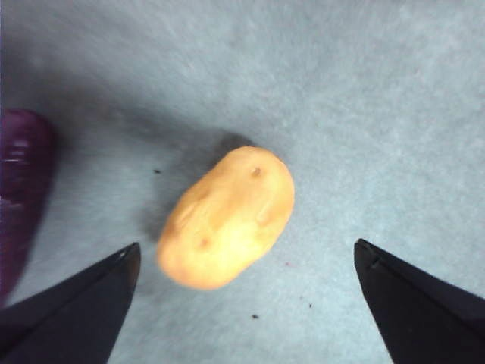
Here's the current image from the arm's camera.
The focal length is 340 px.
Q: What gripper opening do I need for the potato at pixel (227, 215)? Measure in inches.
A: 2.3 in
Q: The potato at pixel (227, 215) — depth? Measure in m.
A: 0.188 m
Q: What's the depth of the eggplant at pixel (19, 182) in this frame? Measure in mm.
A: 205 mm
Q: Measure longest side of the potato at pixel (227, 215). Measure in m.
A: 0.095 m
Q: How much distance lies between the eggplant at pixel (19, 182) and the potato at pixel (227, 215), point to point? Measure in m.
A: 0.127 m
